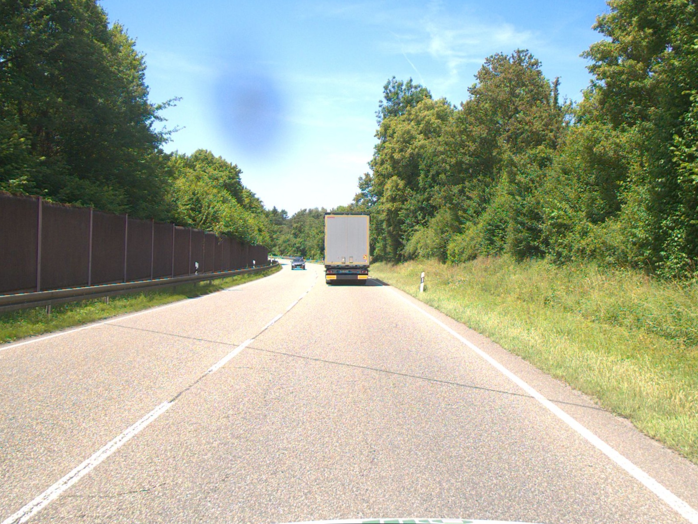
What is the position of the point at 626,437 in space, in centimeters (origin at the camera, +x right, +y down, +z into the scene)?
(244, 147, 611)

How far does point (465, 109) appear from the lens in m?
46.8

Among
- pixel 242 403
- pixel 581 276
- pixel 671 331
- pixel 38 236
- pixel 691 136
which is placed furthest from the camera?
pixel 581 276

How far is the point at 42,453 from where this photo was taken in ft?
18.6

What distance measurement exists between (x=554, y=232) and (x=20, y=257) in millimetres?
19064

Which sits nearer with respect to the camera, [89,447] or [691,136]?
[89,447]

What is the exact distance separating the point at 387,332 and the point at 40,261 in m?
11.4

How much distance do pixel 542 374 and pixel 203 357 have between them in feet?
16.9

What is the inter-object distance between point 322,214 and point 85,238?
16.7 meters

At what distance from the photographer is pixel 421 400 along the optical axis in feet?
25.4

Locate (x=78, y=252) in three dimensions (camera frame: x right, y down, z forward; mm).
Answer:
(-8862, -314, 23510)

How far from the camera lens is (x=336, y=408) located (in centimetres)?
728

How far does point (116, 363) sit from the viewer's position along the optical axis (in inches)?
421

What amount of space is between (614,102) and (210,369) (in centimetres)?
1807

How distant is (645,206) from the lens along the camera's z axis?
17908 mm

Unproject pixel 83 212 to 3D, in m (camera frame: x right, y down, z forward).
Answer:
(-8.82, -1.56, 23.86)

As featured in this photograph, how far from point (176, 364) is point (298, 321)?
284 inches

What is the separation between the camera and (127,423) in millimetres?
6683

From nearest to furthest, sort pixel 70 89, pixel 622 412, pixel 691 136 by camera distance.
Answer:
pixel 622 412, pixel 691 136, pixel 70 89

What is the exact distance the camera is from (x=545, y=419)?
22.1 ft

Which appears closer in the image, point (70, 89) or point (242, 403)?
point (242, 403)

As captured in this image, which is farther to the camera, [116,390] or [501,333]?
[501,333]

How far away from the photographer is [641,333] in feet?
43.4
